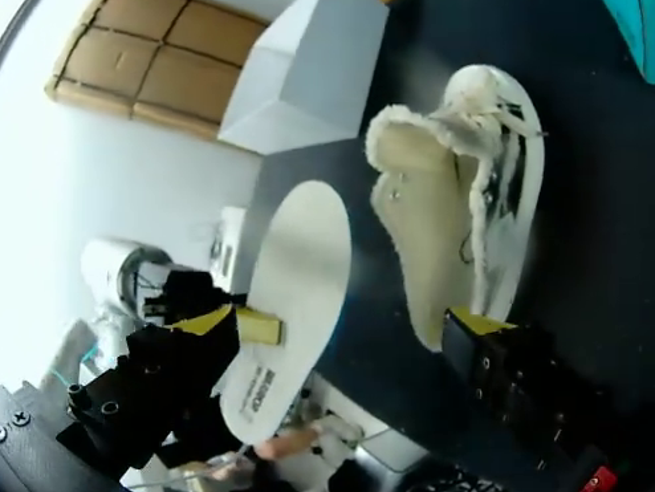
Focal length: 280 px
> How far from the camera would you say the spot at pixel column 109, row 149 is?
Estimated at 104.3 centimetres.
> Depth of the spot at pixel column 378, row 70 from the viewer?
About 38.4 centimetres from the camera.
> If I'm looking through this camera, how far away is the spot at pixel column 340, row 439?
Its depth is about 129.8 centimetres.
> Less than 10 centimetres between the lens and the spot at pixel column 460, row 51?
no
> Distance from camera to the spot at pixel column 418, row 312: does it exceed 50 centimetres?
no
